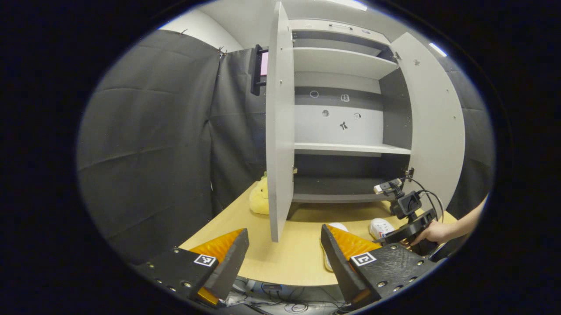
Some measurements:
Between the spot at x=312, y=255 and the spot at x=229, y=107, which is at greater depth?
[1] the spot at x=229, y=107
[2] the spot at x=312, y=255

[1] the spot at x=229, y=107

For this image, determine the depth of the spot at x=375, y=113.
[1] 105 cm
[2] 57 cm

[2] 57 cm

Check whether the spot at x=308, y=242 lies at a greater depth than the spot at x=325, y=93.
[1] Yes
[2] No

[2] No

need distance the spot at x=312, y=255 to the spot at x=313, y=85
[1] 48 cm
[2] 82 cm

[2] 82 cm

